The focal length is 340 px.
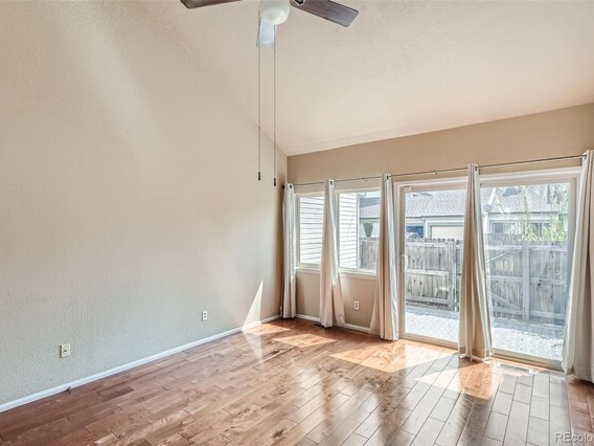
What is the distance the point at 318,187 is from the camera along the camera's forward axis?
5187mm

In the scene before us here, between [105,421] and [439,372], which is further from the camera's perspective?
[439,372]

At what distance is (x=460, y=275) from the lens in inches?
158

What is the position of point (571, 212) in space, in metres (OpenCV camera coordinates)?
(2.73, -0.11, 3.48)

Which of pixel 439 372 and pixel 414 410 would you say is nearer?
pixel 414 410

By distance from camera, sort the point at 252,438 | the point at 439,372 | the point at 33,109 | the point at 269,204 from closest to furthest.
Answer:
the point at 252,438, the point at 33,109, the point at 439,372, the point at 269,204

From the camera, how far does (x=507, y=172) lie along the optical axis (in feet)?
12.1

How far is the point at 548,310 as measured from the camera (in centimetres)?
360

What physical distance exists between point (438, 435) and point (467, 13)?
3219 mm

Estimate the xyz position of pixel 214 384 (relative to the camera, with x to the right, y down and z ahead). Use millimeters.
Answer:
(-761, 1492, 3128)

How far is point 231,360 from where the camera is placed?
3.69 m

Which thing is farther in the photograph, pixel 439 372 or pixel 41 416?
pixel 439 372

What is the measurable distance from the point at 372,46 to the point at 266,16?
151 cm

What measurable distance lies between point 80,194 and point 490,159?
4214 mm

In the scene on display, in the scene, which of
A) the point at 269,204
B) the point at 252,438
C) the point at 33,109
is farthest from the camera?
the point at 269,204

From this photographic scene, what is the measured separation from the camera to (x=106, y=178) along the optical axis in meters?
3.29

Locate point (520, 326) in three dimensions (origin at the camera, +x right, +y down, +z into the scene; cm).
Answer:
(240, 111, 374)

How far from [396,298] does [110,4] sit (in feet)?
14.9

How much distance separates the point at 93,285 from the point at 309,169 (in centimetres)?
328

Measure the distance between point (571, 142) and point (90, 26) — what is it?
15.6 ft

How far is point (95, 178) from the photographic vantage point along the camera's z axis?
3217 millimetres

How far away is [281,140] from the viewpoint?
5.17m

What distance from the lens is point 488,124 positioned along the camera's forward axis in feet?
12.5
